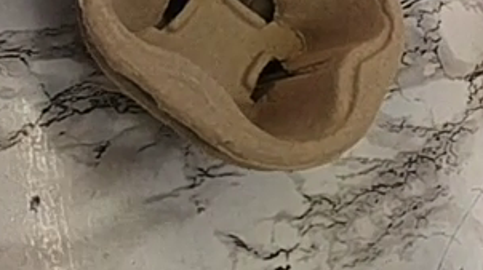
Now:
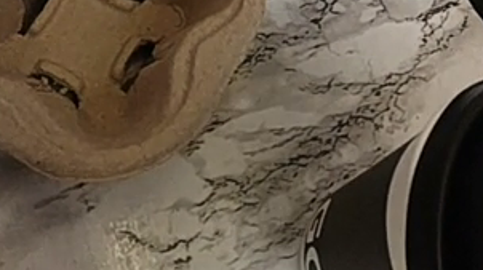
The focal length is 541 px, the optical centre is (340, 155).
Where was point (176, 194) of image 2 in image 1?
[278, 205]
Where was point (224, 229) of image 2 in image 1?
[319, 243]
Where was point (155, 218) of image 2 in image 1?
[260, 226]
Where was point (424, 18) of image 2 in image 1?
[470, 78]
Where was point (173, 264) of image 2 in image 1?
out of view
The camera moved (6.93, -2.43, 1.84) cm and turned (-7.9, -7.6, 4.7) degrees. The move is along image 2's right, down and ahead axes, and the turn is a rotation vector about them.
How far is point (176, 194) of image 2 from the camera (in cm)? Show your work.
Same point in image 1: (278, 205)
Lens distortion: too large to triangulate
Estimated depth: about 20.5 cm
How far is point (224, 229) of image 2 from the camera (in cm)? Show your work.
Same point in image 1: (319, 243)
Lens distortion: small
Without the rotation = (319, 243) rotated by (7.9, 7.6, -4.7) degrees = (395, 166)
Disparity in x = 395 - 224 = 171 px
Pixels from centre = 395 - 340 = 55 px
Depth = (focal length * move right - pixels from centre * move ahead) / disparity = (541 * 6.93 - 55 * 1.84) / 171 = (3749.13 - 101.2) / 171 = 3647.93 / 171 = 21.3 cm
